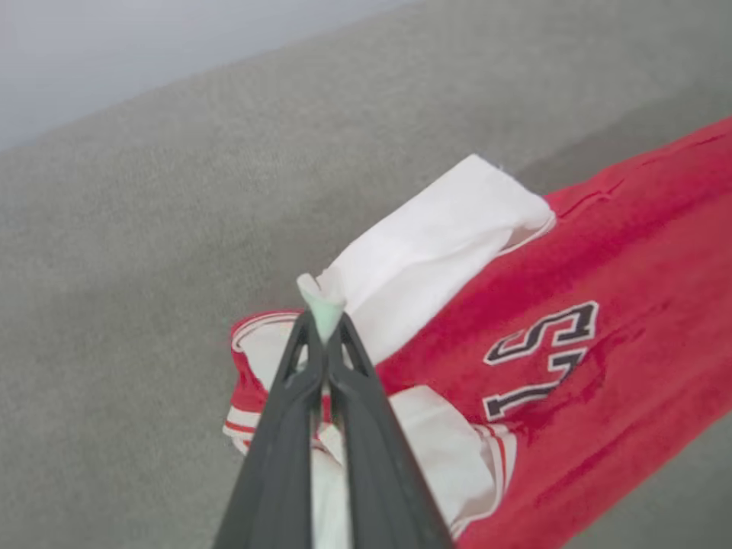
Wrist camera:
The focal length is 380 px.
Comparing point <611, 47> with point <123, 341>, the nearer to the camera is point <123, 341>.
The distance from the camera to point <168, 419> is 0.210m.
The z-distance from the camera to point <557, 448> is 0.201m.
